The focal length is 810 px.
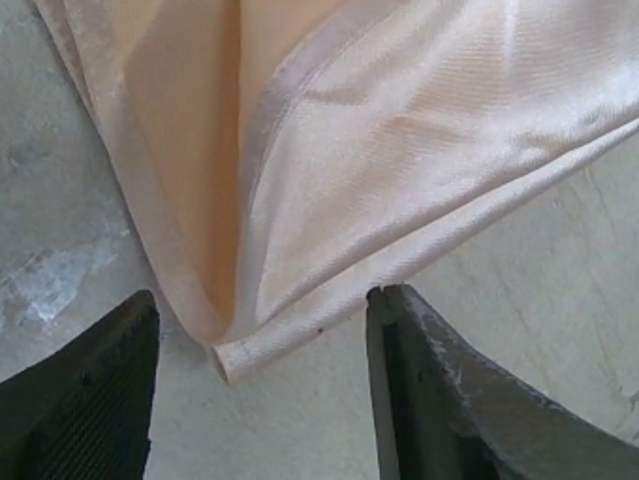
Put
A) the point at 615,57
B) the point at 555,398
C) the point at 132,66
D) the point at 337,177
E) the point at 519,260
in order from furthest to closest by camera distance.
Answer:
1. the point at 555,398
2. the point at 519,260
3. the point at 615,57
4. the point at 337,177
5. the point at 132,66

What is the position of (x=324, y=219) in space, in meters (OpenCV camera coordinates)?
(0.001, -0.005, 0.196)

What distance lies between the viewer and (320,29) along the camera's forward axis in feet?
0.60

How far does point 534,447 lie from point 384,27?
131 mm

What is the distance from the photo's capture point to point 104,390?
0.10 m

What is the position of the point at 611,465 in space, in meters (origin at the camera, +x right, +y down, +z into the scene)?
(0.026, 0.020, 0.073)

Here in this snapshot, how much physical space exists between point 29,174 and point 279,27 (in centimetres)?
6.3

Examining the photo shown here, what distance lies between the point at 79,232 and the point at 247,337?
52 millimetres

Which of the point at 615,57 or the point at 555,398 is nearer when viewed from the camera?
the point at 615,57

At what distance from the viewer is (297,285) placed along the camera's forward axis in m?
0.20

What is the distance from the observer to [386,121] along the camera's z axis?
0.20 m

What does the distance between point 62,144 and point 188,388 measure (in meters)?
0.07

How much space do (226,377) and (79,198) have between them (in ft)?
0.21

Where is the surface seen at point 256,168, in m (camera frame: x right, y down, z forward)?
(-0.015, -0.017, 0.187)

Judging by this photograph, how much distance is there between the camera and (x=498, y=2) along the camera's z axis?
0.20m

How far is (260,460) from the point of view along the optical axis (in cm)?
22.9

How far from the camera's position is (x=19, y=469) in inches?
2.99

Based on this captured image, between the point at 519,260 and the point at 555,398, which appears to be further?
the point at 555,398

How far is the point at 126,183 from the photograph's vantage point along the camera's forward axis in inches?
7.09

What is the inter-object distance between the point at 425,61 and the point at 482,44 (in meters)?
0.02

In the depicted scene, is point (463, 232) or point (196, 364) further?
point (463, 232)

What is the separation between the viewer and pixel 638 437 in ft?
1.05

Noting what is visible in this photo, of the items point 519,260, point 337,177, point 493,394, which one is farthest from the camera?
point 519,260
